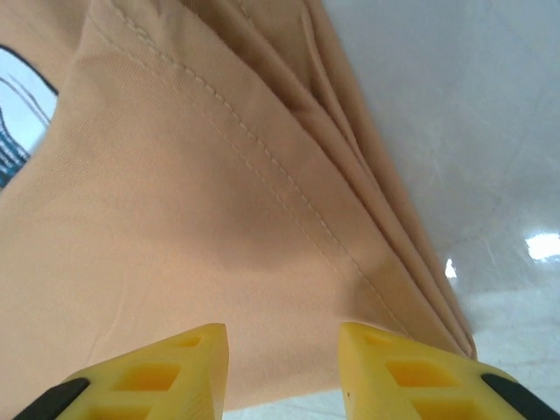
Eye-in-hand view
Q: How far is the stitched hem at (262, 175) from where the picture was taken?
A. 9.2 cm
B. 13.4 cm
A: A.
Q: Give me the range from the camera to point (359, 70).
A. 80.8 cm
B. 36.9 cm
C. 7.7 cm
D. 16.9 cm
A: C.
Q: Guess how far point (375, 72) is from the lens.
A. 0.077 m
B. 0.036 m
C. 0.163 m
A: A.
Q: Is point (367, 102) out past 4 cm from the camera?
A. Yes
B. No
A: A.
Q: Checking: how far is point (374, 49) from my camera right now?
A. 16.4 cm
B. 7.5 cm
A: B.
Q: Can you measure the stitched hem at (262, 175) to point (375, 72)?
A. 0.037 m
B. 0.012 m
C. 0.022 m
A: A.
